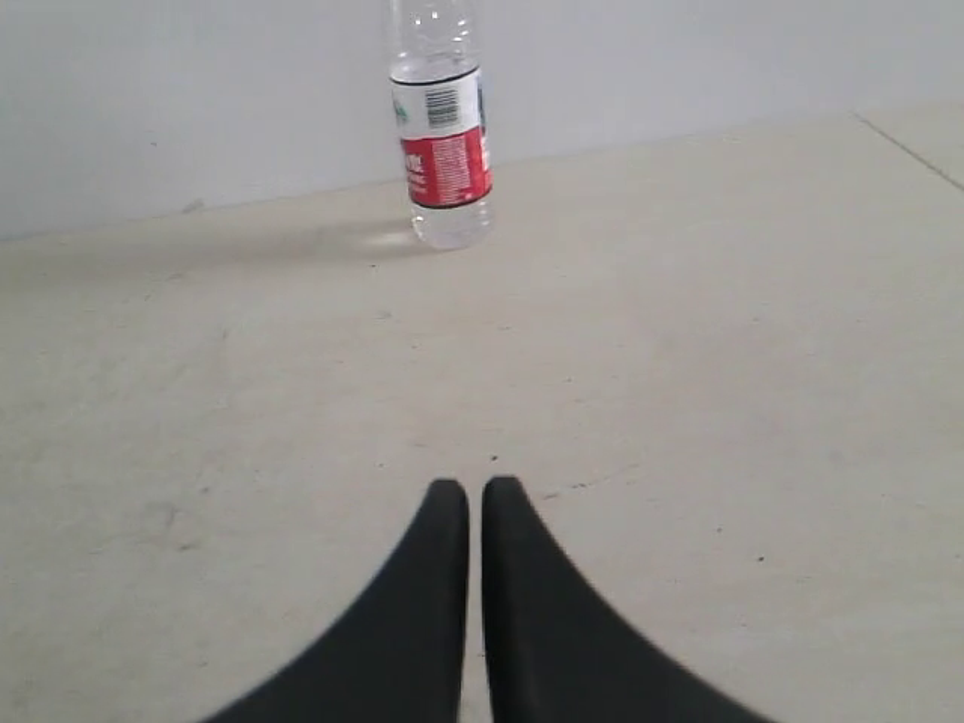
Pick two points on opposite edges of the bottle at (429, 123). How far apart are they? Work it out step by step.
Real size ~ 6.1 cm
Edge pixels: (398, 127), (484, 118)
Size in pixels = sqrt((484 - 398)**2 + (127 - 118)**2) = 86 px
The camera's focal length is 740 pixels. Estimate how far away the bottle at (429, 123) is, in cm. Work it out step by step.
Distance from the camera = focal length * real size / size in pixels = 740 * 6.1 / 86 = 52.5 cm
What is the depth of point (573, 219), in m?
0.581
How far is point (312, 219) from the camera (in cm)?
64.6
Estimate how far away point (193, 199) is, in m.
0.681
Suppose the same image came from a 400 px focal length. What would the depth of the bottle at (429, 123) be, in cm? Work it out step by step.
Distance from the camera = focal length * real size / size in pixels = 400 * 6.1 / 86 = 28.4 cm
